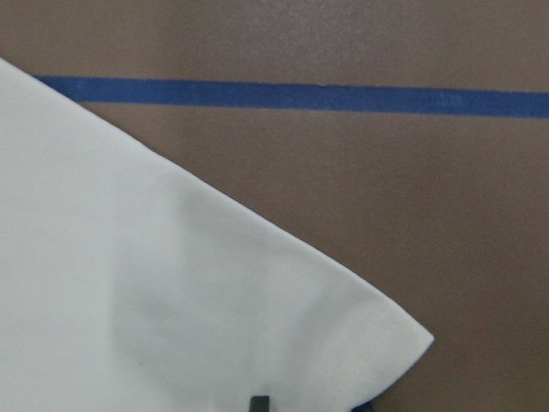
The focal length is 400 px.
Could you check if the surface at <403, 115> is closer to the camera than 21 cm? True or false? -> True.
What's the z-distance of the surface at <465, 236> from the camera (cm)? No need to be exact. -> 15 cm.
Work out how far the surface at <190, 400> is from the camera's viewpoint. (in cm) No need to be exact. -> 15 cm.
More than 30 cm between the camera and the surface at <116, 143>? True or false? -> False.
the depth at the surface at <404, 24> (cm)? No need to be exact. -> 16 cm.
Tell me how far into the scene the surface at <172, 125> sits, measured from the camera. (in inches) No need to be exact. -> 6 in.
